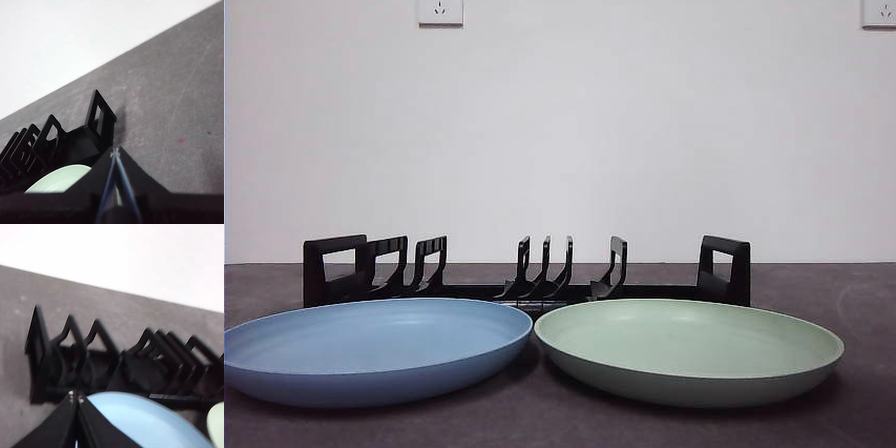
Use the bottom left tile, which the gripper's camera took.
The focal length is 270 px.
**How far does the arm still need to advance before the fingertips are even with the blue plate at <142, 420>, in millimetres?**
That'd be 190 mm.

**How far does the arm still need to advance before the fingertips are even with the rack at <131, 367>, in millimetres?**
That'd be 291 mm.

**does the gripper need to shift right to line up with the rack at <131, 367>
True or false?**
true

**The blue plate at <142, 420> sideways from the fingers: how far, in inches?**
Something like 3.5 in right.

